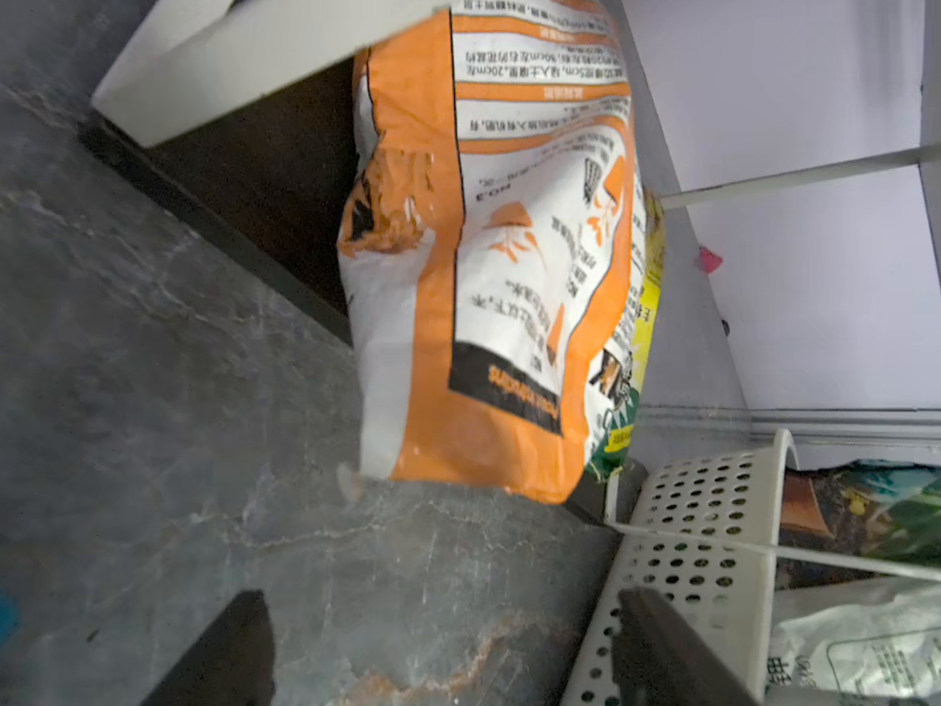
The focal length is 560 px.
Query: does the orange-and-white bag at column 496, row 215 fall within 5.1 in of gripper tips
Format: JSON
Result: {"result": true}
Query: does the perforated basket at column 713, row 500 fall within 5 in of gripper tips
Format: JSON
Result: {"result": false}
